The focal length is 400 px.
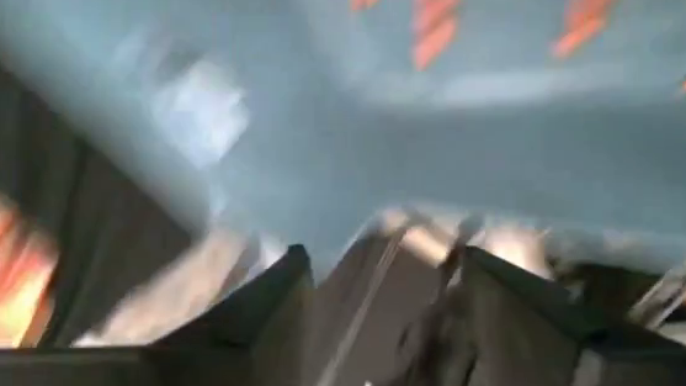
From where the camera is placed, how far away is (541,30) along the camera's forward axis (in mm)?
169

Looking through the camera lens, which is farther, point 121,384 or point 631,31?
point 631,31

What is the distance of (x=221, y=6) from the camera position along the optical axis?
20.4cm

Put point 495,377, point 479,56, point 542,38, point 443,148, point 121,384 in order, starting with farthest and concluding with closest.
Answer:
point 443,148, point 479,56, point 542,38, point 495,377, point 121,384

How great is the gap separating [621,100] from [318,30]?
15.7 cm

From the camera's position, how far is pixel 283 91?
239 millimetres

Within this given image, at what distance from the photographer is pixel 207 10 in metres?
0.20

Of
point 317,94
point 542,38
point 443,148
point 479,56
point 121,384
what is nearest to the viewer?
point 121,384

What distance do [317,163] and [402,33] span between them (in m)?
0.09

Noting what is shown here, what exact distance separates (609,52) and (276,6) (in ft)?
0.52

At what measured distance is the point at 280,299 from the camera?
0.07 meters

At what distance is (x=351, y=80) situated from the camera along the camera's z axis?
9.82 inches

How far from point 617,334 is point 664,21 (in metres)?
0.14

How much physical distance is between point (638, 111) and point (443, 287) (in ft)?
0.87

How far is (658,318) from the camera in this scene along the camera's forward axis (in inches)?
10.80

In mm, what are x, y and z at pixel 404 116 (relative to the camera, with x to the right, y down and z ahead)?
(38, -47, 243)

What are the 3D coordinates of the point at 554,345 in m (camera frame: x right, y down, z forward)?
(0.035, 0.025, 0.064)

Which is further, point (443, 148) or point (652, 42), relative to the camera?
point (443, 148)

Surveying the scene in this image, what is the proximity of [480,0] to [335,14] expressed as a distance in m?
0.08

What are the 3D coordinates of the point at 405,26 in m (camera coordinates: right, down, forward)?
(0.032, -0.085, 0.202)

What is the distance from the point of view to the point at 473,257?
96 millimetres

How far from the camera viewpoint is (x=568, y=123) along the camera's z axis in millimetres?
188

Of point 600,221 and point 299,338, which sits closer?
point 299,338
